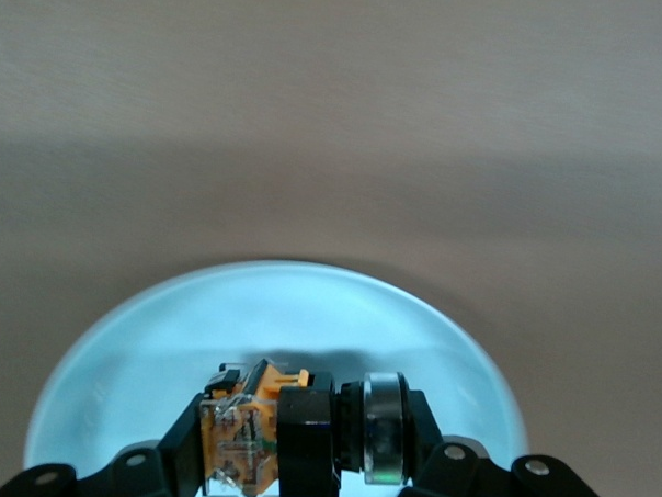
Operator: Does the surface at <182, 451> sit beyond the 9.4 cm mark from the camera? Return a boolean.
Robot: True
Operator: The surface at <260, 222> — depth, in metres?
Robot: Roughly 0.157 m from the viewpoint.
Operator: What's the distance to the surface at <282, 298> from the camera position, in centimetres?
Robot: Maybe 15.9 cm.
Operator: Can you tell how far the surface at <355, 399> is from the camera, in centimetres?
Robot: 13.0 cm or so.
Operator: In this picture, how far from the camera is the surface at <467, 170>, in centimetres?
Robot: It's about 15.6 cm away.
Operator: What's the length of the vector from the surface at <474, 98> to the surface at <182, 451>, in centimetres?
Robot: Straight line: 14.9 cm.
